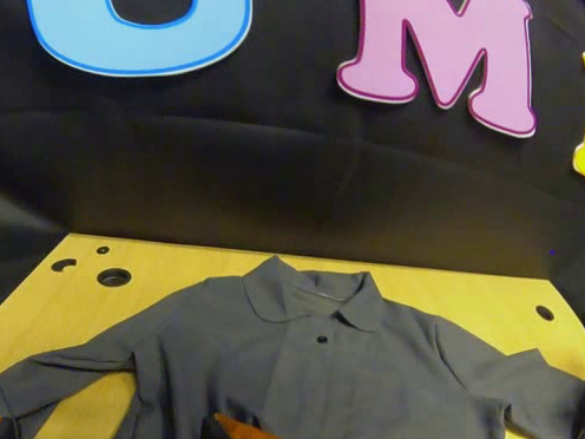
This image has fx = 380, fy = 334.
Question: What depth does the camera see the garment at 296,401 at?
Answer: Depth: 34.9 centimeters.

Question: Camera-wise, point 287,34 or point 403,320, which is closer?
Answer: Point 287,34 is in front.

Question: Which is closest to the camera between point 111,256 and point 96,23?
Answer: That would be point 96,23.

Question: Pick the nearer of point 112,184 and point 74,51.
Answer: Going with point 74,51.

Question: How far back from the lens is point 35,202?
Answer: About 52.8 centimeters from the camera.

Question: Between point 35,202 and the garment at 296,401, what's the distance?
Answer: That's roughly 54.0 centimeters.

